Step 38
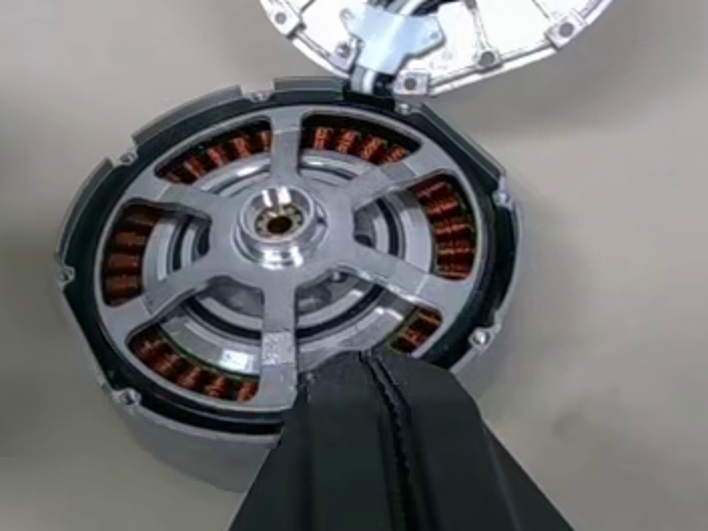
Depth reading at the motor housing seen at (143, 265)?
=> Approx. 160 millimetres.
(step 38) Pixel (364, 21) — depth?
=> Approx. 178 millimetres.
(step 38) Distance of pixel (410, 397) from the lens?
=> Approx. 78 millimetres.
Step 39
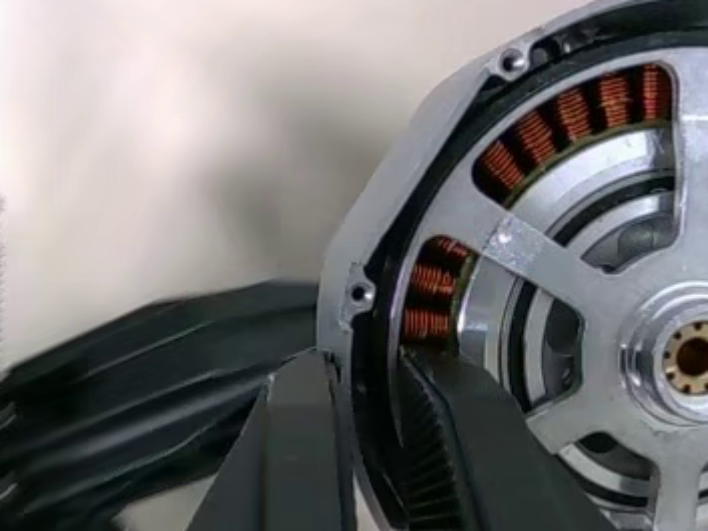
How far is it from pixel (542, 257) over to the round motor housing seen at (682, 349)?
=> Approx. 19 millimetres.
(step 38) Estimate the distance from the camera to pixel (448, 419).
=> Approx. 74 millimetres.
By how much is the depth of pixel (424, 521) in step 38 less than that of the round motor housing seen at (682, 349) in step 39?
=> 32 millimetres.
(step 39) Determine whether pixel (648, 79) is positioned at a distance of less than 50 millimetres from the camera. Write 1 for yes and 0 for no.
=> 0
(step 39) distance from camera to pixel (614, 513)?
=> Approx. 102 millimetres.
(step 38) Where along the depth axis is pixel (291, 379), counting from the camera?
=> Approx. 144 millimetres.
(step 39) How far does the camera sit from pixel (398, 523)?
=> Approx. 105 millimetres.
